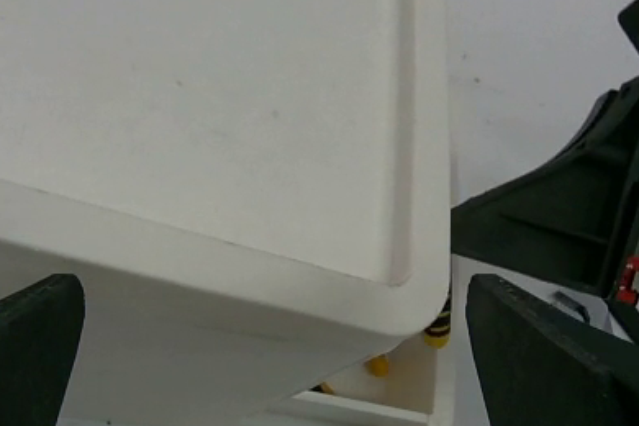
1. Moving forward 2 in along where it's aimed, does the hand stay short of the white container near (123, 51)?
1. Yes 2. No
1
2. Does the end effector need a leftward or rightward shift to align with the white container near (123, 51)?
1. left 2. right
1
